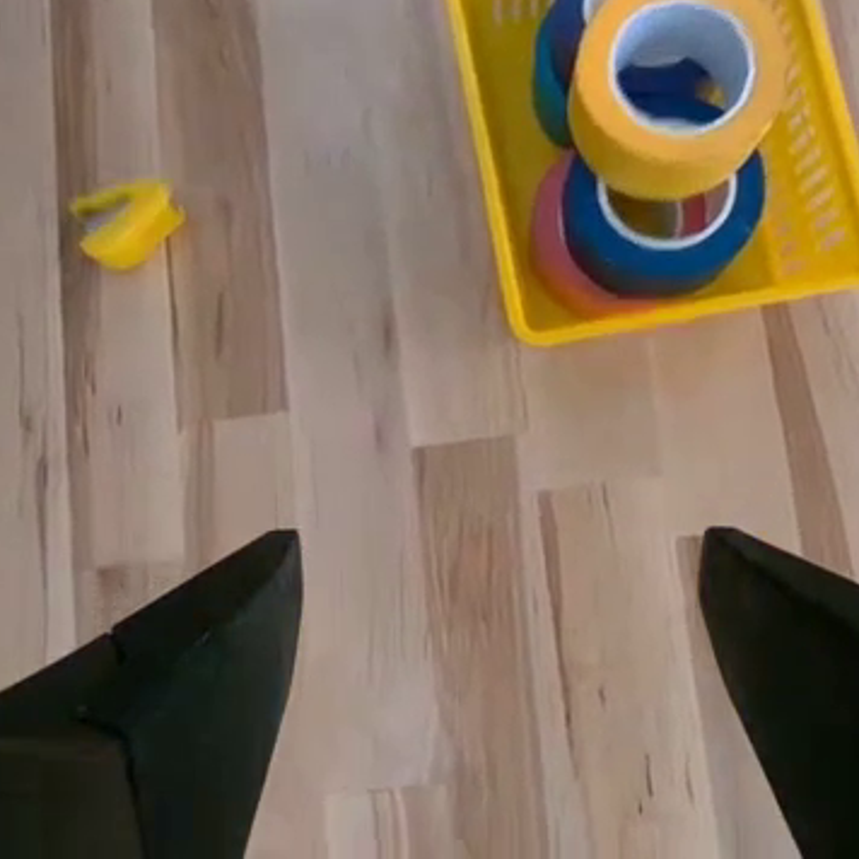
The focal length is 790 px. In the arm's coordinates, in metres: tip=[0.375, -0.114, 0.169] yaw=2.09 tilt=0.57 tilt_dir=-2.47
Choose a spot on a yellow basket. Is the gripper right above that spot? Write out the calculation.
Yellow basket: pixel (814, 254)
Where the gripper would land: (512, 575)
Error right in the picture ≈ 0.099 m
Error up in the picture ≈ 0.102 m
Picture right, in the arm's axes = (cos(yaw), sin(yaw)) = (cos(2.09), sin(2.09)) = (-0.496, 0.868)
Picture up, in the arm's axes = (-sin(yaw), cos(yaw)) = (-0.868, -0.496)
Move = error right * picture right + error up * picture up = 0.099 * (-0.496, 0.868) + 0.102 * (-0.868, -0.496) = (-0.138, 0.035) m
Goal = tip + move = (0.375, -0.114) + (-0.138, 0.035) = (0.237, -0.079) m
Distance to move = sqrt((-0.138)^2 + 0.035^2) = 0.142 m
Lined up (within 0.02 m)? 0.142 >= 0.02, so no
